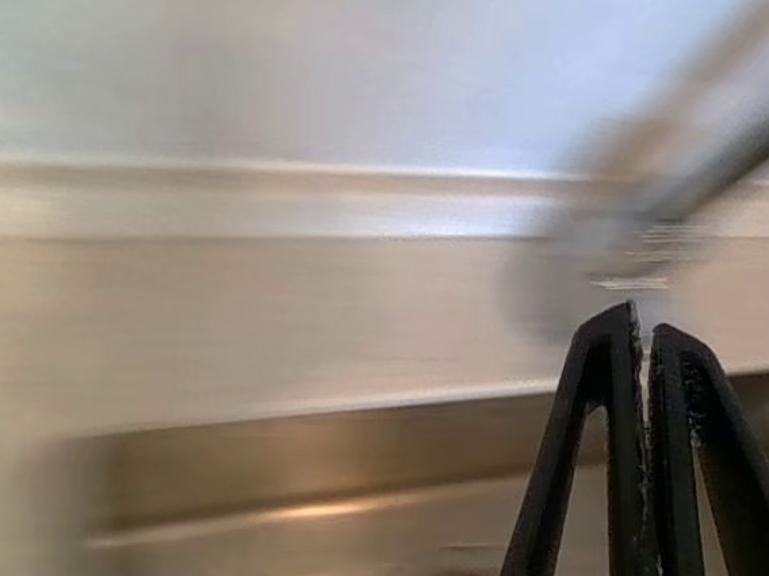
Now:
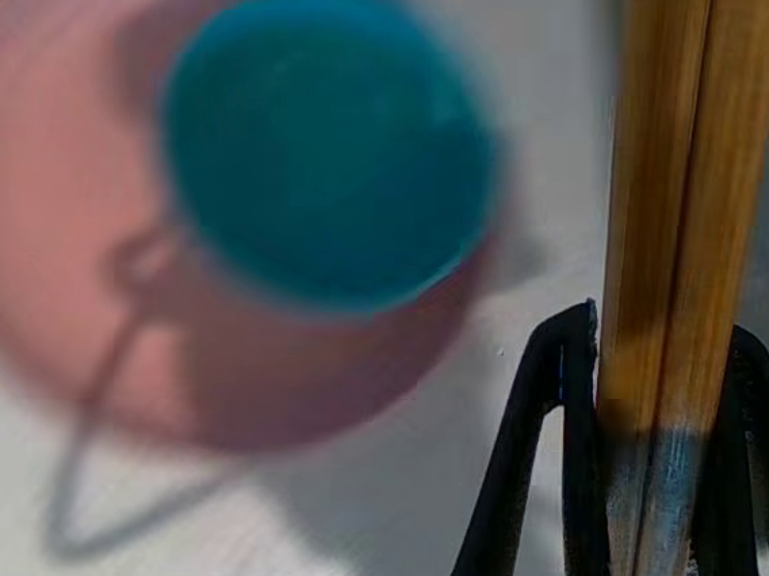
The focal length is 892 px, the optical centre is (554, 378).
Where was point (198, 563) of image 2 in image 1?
out of view
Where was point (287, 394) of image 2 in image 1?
out of view
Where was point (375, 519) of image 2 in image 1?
out of view
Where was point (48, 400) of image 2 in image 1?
out of view
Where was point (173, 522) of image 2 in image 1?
out of view
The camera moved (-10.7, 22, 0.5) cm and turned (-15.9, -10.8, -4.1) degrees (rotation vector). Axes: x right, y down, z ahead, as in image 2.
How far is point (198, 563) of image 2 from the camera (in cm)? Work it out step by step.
In image 1: out of view, so can't triangulate
Depth ≈ 33.4 cm
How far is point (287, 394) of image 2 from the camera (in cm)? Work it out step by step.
In image 1: out of view, so can't triangulate
Depth ≈ 34.4 cm
